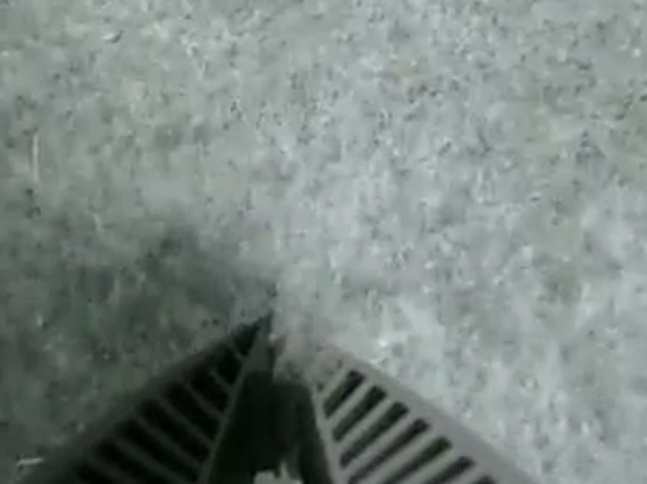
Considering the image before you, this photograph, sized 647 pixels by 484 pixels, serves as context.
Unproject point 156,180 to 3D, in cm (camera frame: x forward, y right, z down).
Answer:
(14.0, -2.4, -0.9)

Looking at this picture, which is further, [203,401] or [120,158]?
[120,158]

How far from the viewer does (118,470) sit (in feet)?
0.34

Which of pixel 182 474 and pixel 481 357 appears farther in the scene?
pixel 481 357

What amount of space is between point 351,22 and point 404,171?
0.02m

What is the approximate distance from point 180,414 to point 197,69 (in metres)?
0.05

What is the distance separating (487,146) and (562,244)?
17 millimetres

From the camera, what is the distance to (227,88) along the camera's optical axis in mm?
140

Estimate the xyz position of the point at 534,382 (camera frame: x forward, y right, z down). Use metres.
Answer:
(0.134, 0.029, 0.019)

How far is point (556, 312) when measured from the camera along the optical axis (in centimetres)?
13.5

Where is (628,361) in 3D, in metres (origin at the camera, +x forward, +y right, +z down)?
(0.134, 0.042, 0.016)

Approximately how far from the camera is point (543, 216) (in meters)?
0.14

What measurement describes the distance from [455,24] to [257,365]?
0.186 ft

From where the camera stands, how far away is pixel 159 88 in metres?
0.14

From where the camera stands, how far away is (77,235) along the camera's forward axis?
0.14m

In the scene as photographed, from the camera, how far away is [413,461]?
103 mm

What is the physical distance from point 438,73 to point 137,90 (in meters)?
0.04

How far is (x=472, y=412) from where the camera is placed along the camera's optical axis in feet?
0.44

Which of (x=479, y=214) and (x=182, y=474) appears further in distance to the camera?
(x=479, y=214)

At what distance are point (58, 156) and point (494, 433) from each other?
74 millimetres

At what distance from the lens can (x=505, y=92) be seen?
0.449 ft
